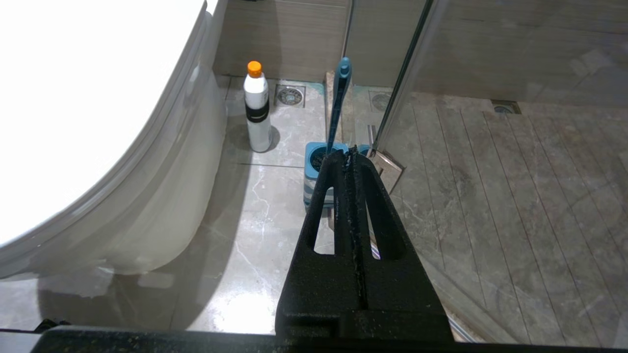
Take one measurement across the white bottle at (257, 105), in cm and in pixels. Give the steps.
Actual size ~ 6.0 cm
Opposite edges: (245, 107), (269, 105)
Apparent size = sqrt((269 - 245)**2 + (107 - 105)**2) = 24 px
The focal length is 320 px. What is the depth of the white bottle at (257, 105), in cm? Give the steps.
Distance = focal length * actual size / apparent size = 320 * 6.0 / 24 = 80.0 cm
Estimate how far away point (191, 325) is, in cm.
66.4
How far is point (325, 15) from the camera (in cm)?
89.1
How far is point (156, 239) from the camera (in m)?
0.614
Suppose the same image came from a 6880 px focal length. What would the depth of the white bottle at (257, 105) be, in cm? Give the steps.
Distance = focal length * actual size / apparent size = 6880 * 6.0 / 24 = 1720.0 cm
